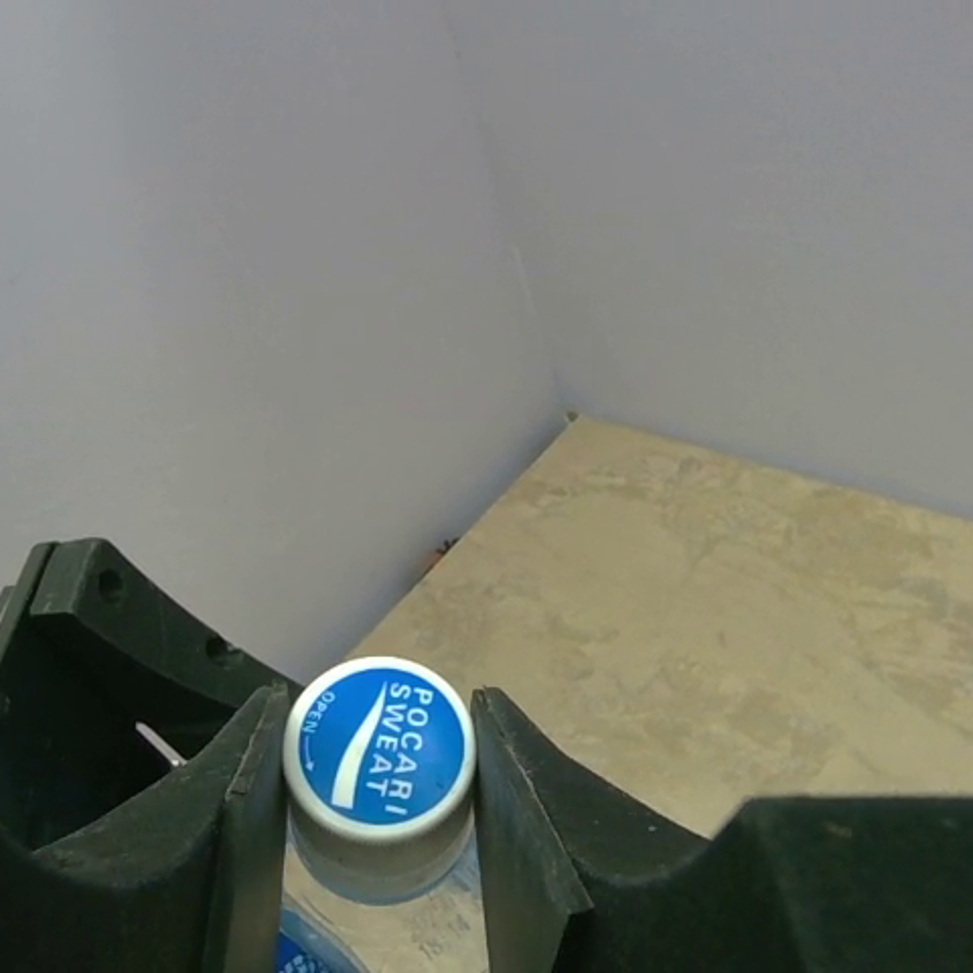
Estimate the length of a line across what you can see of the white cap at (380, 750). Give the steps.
Actual size ≈ 3.4 cm
Edge pixels: (380, 657), (380, 901)
Size in pixels = 901 − 657 = 244 px
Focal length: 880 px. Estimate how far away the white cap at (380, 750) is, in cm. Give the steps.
Depth = focal length × actual size ÷ size in pixels = 880 × 3.4 ÷ 244 = 12.3 cm
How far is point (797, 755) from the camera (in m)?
0.61
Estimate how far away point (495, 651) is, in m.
0.77
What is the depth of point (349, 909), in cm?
64.3
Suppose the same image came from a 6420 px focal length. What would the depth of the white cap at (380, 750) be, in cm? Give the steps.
Depth = focal length × actual size ÷ size in pixels = 6420 × 3.4 ÷ 244 = 89.5 cm
